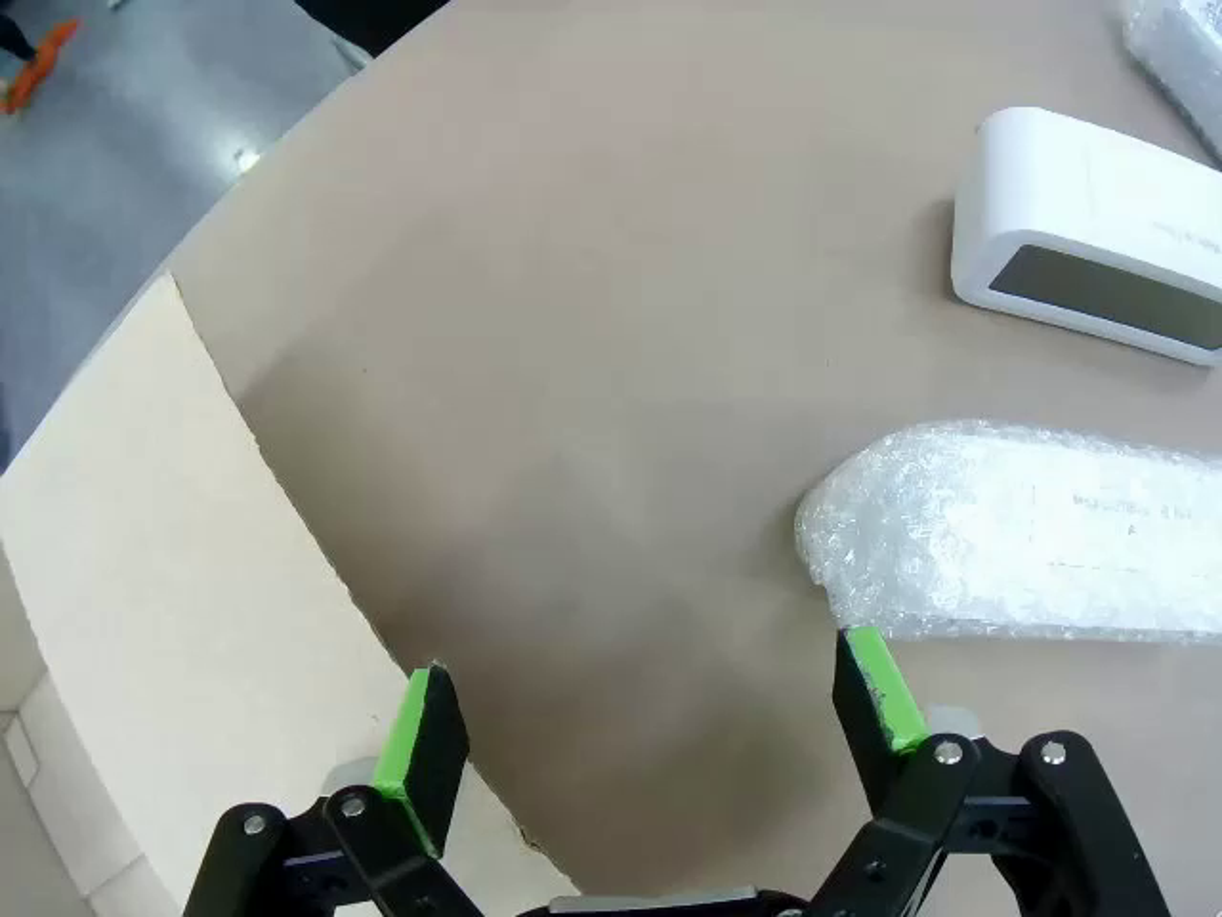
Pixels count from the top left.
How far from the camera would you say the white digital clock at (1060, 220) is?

roughly 0.164 metres

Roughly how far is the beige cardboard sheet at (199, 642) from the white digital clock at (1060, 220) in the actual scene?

roughly 0.268 metres

